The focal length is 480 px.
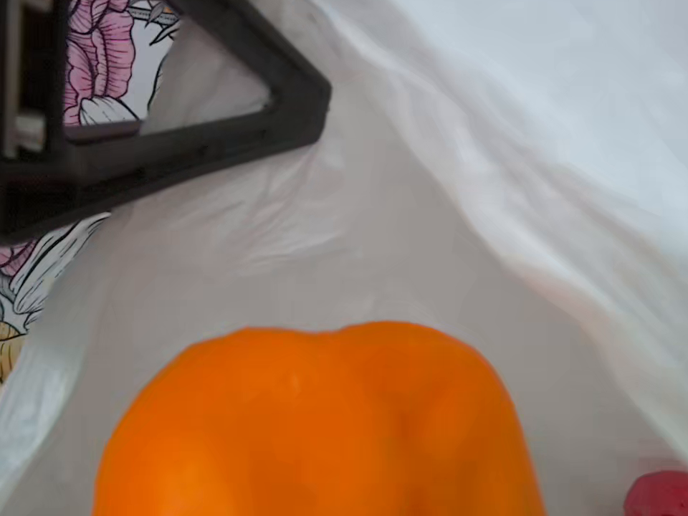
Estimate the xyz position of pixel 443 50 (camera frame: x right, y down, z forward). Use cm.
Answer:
(1.6, -3.1, 8.1)

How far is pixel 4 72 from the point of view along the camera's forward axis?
0.08 m

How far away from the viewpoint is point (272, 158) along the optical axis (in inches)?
4.93

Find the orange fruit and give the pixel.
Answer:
(323, 511)

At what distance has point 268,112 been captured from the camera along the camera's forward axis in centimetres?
11.2

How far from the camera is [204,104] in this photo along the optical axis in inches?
4.34

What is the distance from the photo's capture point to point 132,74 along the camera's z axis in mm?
451

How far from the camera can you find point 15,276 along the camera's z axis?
0.43 metres

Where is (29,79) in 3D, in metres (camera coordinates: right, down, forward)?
(-0.053, -0.028, 0.081)

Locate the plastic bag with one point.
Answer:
(620,176)

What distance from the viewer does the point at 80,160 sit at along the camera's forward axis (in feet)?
0.30

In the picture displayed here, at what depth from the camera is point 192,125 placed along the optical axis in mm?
107
